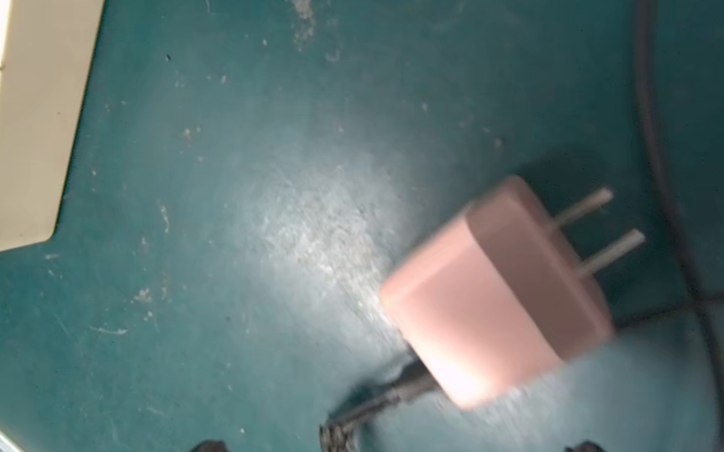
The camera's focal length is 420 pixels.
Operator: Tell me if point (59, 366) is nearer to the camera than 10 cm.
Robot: No.
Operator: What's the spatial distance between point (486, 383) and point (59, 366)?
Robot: 20.6 cm.
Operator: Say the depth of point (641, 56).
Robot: 10.1 cm.
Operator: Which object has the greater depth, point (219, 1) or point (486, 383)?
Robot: Point (219, 1).
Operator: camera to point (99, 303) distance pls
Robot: 19.2 cm.
